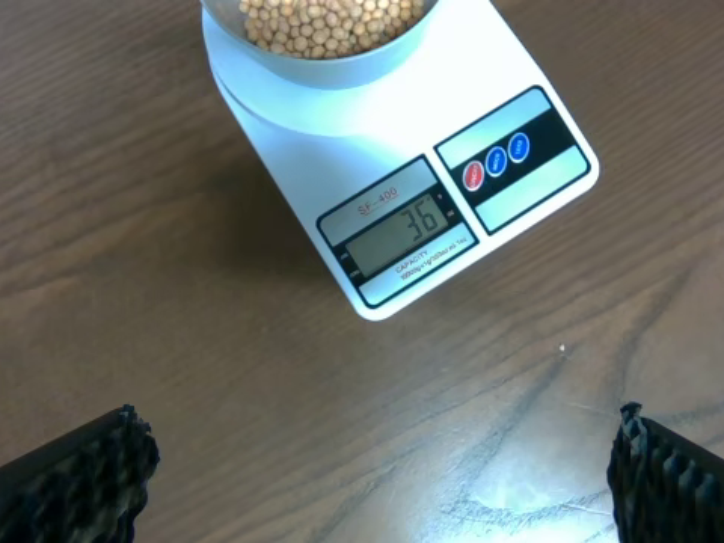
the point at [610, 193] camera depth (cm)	26.7
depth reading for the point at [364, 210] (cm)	25.4
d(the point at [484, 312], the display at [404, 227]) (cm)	6.4
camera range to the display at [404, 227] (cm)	25.4
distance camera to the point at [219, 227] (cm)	28.0
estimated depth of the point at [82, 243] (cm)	28.5
